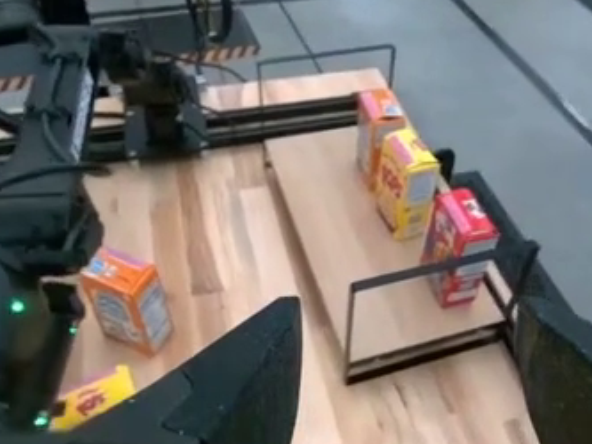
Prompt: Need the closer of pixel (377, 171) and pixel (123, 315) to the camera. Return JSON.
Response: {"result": "pixel (123, 315)"}

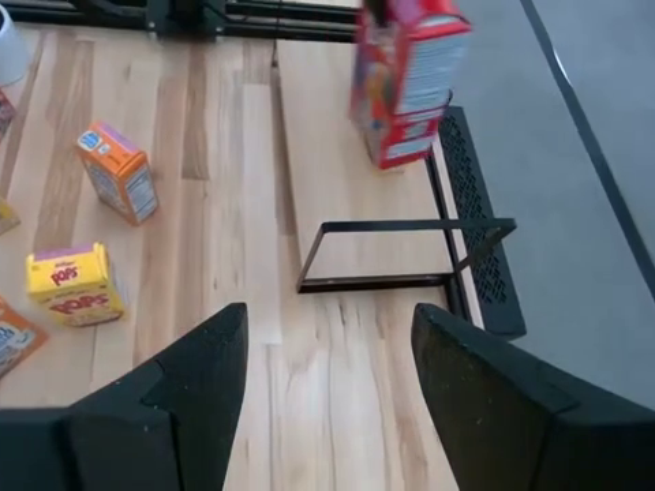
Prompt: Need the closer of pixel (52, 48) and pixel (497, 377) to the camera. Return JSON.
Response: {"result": "pixel (497, 377)"}

